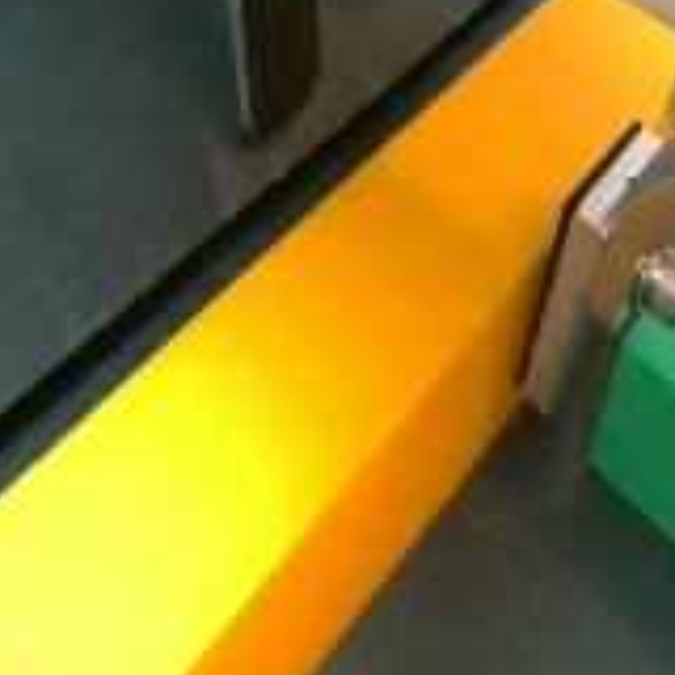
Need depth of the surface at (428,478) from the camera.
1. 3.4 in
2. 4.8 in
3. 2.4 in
2
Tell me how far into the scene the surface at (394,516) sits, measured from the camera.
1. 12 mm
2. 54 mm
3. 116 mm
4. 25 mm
3
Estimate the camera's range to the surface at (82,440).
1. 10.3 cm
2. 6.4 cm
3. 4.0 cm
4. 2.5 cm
1
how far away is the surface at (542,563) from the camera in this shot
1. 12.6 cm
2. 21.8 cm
1
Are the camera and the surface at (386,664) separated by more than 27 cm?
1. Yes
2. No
2
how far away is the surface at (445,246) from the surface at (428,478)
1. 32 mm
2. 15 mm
1
